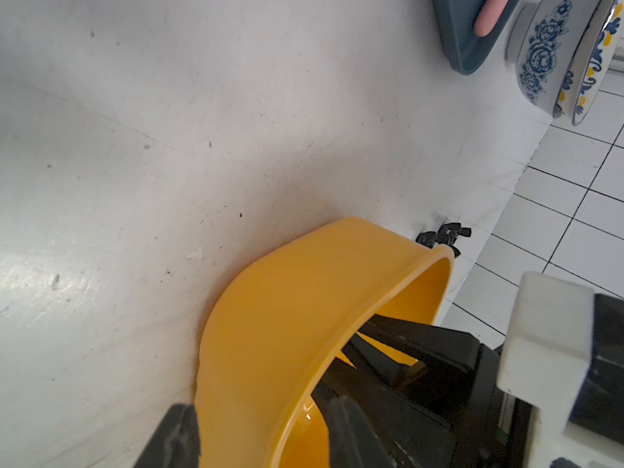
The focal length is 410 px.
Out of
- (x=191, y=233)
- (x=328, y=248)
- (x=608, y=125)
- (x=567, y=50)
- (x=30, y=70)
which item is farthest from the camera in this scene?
(x=608, y=125)

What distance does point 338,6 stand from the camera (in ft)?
0.58

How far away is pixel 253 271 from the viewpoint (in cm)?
20.3

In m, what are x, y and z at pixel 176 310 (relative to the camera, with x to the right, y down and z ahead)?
(-0.063, 0.033, 0.187)

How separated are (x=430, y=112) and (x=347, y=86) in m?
0.13

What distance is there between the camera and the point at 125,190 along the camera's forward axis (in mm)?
133

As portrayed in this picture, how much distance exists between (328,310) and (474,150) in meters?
0.37

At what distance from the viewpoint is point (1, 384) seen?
0.13 m

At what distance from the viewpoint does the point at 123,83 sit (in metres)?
0.11

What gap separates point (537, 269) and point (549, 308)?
687mm

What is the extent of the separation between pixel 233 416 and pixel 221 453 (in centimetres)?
2.2

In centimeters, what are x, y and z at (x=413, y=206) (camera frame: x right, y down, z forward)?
(9.3, -2.7, 40.9)

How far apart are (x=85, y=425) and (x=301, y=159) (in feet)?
0.50

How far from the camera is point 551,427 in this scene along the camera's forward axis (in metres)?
0.16

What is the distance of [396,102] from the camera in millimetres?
270

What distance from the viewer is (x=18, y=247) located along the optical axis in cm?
11.1

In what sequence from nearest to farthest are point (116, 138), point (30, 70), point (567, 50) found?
1. point (30, 70)
2. point (116, 138)
3. point (567, 50)

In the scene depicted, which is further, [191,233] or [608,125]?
[608,125]

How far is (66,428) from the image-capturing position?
0.17 m

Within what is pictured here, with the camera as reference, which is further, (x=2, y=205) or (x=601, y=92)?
(x=601, y=92)

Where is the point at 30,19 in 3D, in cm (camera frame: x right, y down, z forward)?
(-6.9, -4.9, 8.5)

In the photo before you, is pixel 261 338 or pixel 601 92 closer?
pixel 261 338

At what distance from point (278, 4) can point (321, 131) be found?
75 millimetres
